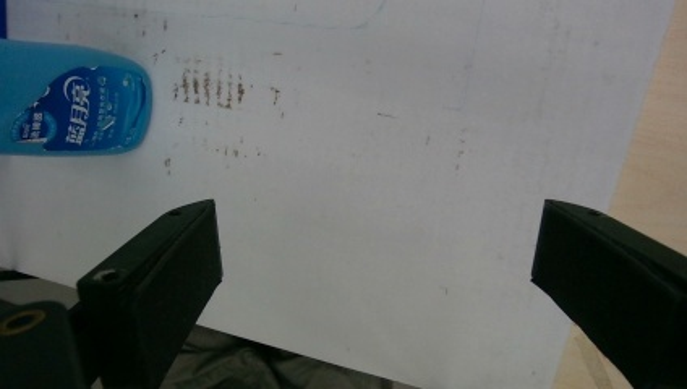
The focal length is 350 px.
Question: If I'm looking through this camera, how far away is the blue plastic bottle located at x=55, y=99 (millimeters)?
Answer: The depth is 246 millimeters.

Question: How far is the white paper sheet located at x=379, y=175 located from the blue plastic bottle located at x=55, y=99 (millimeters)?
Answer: My estimate is 245 millimeters.

